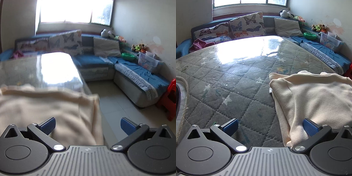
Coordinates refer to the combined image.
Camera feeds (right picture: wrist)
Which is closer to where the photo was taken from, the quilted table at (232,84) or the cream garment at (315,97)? cream garment
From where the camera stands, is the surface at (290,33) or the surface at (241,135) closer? surface at (241,135)
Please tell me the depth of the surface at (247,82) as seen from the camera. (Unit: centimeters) 22.7
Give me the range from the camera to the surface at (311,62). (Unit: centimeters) 32.4
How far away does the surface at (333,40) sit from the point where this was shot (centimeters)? 130.9
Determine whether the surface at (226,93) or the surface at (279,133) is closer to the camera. surface at (279,133)
